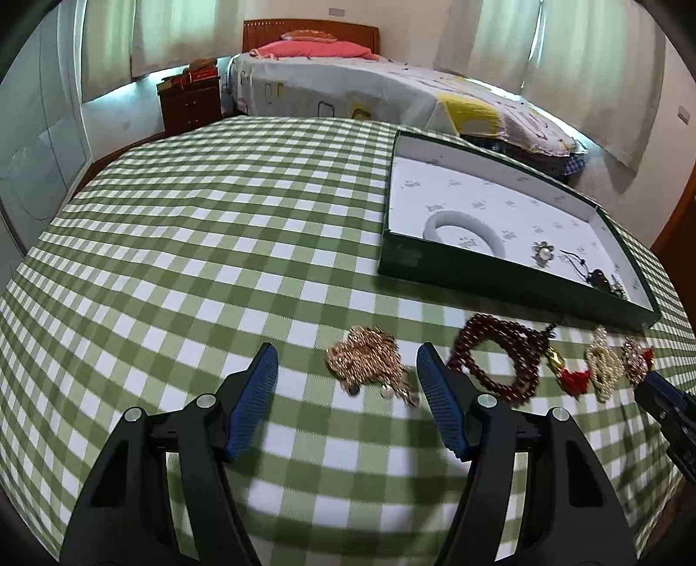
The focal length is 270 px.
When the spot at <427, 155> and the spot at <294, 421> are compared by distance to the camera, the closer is the spot at <294, 421>.
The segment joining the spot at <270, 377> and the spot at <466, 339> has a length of 102 mm.
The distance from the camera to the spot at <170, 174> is 246 mm.
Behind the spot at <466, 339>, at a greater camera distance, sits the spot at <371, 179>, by 120 mm.
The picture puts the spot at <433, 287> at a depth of 168 mm.
